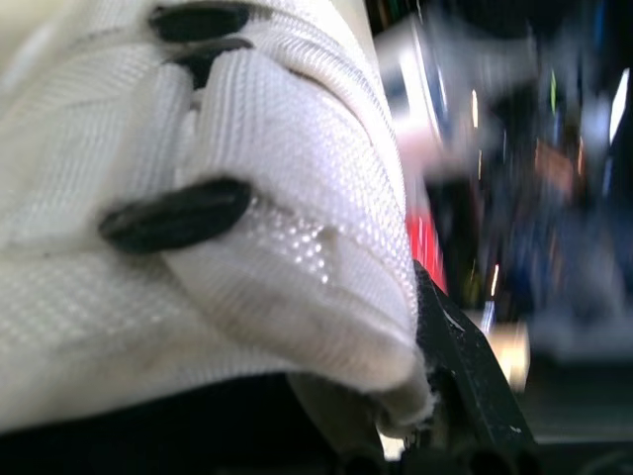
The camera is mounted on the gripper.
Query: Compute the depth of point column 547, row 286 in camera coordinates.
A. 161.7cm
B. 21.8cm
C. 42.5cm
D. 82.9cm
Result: D. 82.9cm
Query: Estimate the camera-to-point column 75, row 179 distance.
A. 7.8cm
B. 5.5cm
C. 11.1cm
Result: B. 5.5cm
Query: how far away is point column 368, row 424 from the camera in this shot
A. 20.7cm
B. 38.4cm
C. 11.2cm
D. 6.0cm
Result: D. 6.0cm
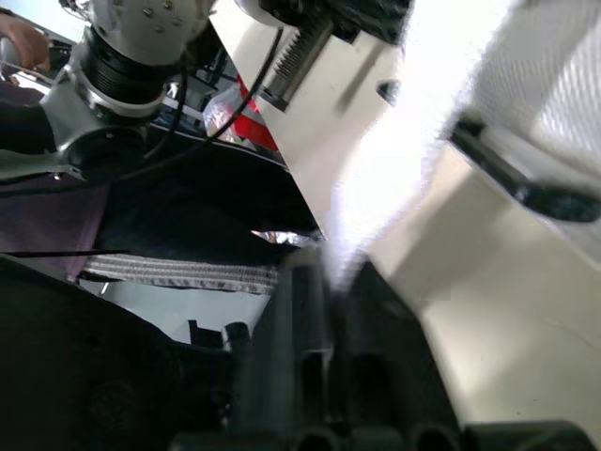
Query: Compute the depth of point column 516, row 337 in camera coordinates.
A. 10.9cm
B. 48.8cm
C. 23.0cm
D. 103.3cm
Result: A. 10.9cm
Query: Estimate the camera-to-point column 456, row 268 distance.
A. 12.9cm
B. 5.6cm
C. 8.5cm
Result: A. 12.9cm
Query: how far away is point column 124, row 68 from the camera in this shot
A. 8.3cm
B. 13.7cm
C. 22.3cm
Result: C. 22.3cm
